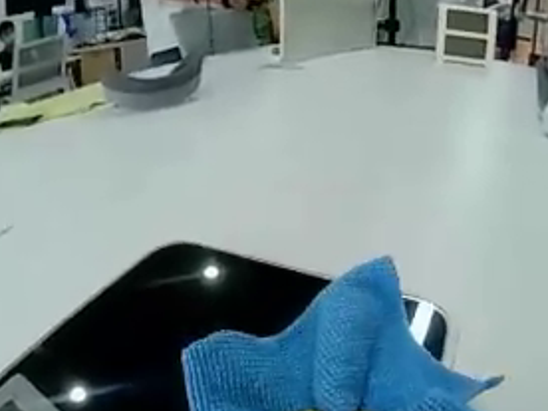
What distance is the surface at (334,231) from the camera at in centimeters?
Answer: Roughly 24.8 centimetres
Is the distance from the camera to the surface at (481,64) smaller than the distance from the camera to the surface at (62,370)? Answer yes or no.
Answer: No
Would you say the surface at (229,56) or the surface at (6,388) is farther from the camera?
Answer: The surface at (229,56)
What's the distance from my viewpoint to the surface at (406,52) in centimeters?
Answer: Roughly 131.8 centimetres
